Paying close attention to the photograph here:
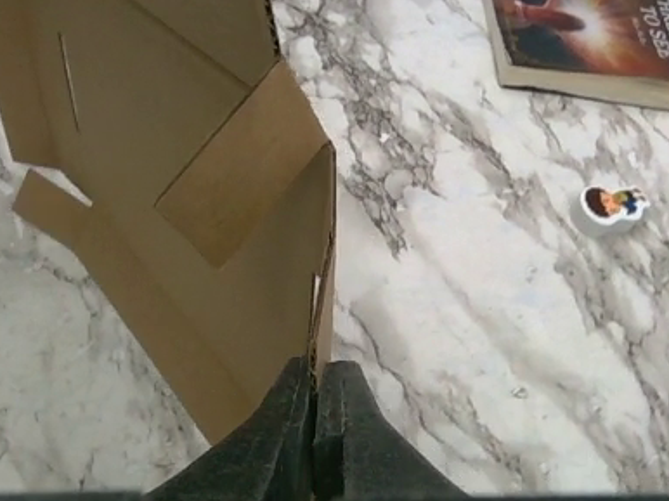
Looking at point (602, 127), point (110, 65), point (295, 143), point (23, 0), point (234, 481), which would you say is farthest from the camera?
point (602, 127)

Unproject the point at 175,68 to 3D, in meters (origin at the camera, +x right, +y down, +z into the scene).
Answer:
(-0.041, -0.047, 0.182)

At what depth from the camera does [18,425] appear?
315 mm

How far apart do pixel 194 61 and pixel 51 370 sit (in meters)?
0.218

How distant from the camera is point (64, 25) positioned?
242mm

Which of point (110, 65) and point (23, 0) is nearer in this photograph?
point (110, 65)

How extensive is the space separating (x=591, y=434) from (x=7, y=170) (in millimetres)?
354

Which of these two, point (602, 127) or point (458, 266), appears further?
point (602, 127)

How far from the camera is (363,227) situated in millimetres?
407

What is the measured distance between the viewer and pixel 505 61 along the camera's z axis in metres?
0.485

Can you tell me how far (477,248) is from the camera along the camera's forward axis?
413 millimetres

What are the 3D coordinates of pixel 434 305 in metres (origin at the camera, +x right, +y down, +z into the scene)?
(0.057, 0.032, 0.386)

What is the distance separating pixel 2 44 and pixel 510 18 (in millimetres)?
365

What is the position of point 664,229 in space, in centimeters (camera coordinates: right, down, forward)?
(21.9, -1.4, 44.6)

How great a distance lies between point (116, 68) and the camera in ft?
0.721

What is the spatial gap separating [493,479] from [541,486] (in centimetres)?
2.6

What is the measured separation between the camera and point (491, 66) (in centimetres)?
50.2

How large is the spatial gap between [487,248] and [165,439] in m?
0.217

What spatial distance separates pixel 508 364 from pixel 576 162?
0.555 ft

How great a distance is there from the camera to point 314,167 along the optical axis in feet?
0.512

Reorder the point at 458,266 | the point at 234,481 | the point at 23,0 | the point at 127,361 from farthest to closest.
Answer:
1. the point at 458,266
2. the point at 127,361
3. the point at 23,0
4. the point at 234,481

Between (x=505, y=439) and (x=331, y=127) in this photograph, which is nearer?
(x=505, y=439)

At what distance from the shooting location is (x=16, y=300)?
0.348m
